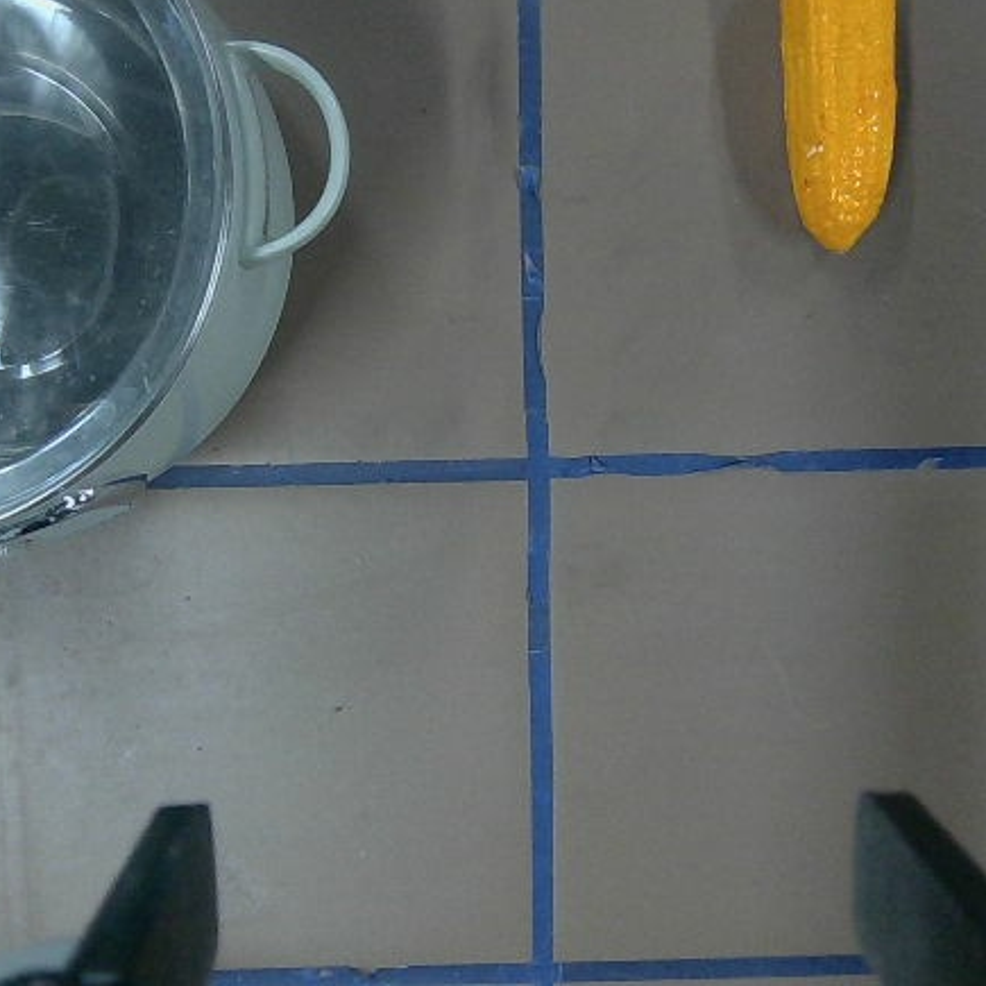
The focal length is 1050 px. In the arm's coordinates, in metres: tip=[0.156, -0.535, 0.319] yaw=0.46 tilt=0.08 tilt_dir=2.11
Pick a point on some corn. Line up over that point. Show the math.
Corn: at (839, 82)
Where the gripper would land: (484, 562)
Gap right in the image ≈ 0.148 m
Gap up in the image ≈ 0.199 m
Image right, in the arm's axes = (cos(yaw), sin(yaw)) = (cos(0.46), sin(0.46)) = (0.896, 0.444)
Image up, in the arm's axes = (-sin(yaw), cos(yaw)) = (-0.444, 0.896)
Move = gap right × image right + gap up × image up = 0.148 × (0.896, 0.444) + 0.199 × (-0.444, 0.896) = (0.044, 0.244) m
Goal = tip + move = (0.156, -0.535) + (0.044, 0.244) = (0.200, -0.291) m
Length of the move = √(0.044² + 0.244²) = 0.248 m
Lined up before the move (within 0.02 m)? 0.248 ≥ 0.02, so no
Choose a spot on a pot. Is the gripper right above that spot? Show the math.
Pot: at (243, 329)
Where the gripper would land: (484, 562)
Gap right in the image ≈ -0.087 m
Gap up in the image ≈ 0.099 m
Image right, in the arm's axes = (cos(yaw), sin(yaw)) = (cos(0.46), sin(0.46)) = (0.896, 0.444)
Image up, in the arm's axes = (-sin(yaw), cos(yaw)) = (-0.444, 0.896)
Move = gap right × image right + gap up × image up = -0.087 × (0.896, 0.444) + 0.099 × (-0.444, 0.896) = (-0.122, 0.050) m
Goal = tip + move = (0.156, -0.535) + (-0.122, 0.050) = (0.034, -0.485) m
Length of the move = √((-0.122)² + 0.050²) = 0.132 m
Lined up (within 0.02 m)? 0.132 ≥ 0.02, so no
